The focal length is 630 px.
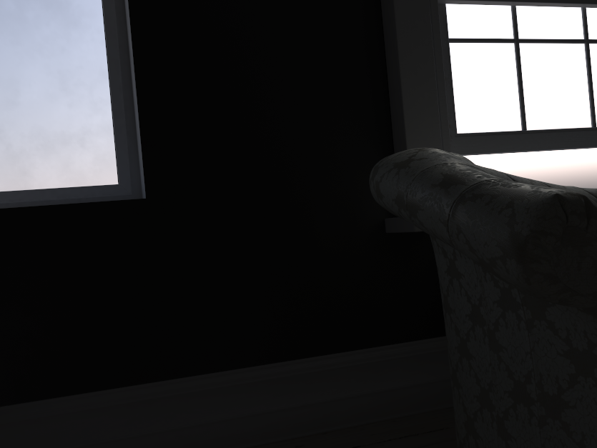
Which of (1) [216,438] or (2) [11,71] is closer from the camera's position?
(1) [216,438]

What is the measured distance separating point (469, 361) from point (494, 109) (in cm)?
162

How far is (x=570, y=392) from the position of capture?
4.65 ft

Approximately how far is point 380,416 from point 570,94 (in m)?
1.88

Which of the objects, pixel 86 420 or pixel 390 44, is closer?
pixel 86 420

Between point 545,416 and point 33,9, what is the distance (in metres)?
2.63

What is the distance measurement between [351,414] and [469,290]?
1239 mm

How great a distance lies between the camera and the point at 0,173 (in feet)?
9.18

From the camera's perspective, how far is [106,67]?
9.63ft

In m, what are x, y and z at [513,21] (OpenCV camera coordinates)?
(1.07, -1.01, 3.11)

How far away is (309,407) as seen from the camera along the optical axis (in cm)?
277

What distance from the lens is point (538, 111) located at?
10.3ft

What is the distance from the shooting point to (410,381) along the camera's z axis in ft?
9.58

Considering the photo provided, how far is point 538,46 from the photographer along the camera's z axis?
10.3ft

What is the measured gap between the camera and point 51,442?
2.49 meters

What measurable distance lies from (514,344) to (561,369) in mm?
172

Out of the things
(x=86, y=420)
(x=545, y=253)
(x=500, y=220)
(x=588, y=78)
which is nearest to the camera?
(x=545, y=253)

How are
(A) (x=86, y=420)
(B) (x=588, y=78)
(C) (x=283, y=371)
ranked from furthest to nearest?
(B) (x=588, y=78) > (C) (x=283, y=371) > (A) (x=86, y=420)

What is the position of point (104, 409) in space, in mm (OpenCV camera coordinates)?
(-769, 736, 2548)

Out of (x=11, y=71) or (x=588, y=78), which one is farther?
(x=588, y=78)

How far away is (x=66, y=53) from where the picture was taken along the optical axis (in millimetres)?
2889

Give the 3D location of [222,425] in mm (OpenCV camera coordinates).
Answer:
(-316, 843, 2661)

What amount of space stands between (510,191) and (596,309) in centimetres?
30
